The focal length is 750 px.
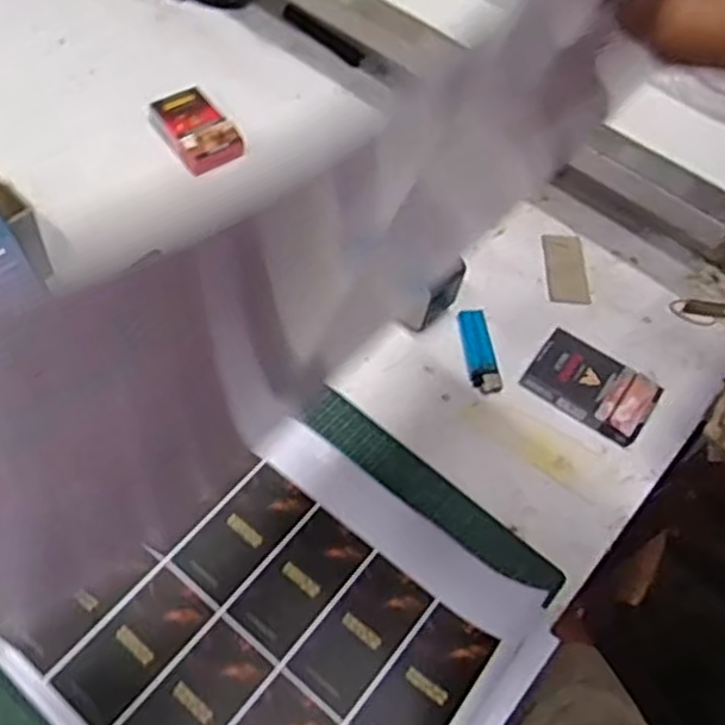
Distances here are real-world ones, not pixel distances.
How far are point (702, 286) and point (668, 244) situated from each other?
0.177 feet

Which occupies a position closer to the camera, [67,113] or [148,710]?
[148,710]

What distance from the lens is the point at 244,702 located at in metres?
0.45

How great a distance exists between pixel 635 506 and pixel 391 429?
0.20 meters

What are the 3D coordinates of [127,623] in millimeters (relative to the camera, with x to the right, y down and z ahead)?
(-148, 165, 461)

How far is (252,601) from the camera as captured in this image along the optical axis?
18.82 inches

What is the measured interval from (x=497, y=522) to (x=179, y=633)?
0.26 metres

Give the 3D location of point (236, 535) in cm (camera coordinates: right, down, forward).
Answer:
(-8.6, 11.6, 50.0)

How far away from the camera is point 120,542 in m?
0.49

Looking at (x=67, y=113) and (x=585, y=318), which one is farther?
(x=67, y=113)

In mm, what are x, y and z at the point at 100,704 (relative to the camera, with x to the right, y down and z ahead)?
(-156, 203, 432)

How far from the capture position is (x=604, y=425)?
643 millimetres

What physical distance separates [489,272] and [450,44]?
0.21 meters

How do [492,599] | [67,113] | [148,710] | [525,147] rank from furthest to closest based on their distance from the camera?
[67,113] > [525,147] > [492,599] > [148,710]

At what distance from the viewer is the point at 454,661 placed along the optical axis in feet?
1.55

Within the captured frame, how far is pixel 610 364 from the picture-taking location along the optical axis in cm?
67.3

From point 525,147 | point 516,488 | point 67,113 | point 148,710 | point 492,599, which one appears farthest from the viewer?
point 67,113

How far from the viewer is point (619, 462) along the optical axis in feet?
2.10

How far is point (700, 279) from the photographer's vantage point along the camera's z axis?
0.77 metres

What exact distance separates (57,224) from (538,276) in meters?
0.47

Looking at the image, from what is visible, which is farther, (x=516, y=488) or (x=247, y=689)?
(x=516, y=488)

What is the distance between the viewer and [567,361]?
0.67 meters

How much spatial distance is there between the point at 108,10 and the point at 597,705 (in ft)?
2.97
